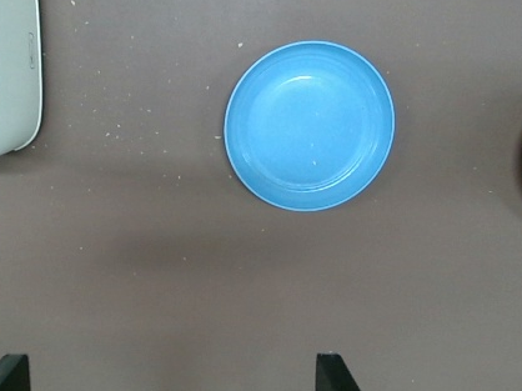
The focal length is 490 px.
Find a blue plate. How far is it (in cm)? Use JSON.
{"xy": [310, 116], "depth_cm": 57.3}
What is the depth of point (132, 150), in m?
0.589
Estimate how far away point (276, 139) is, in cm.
57.8
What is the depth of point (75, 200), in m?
0.604
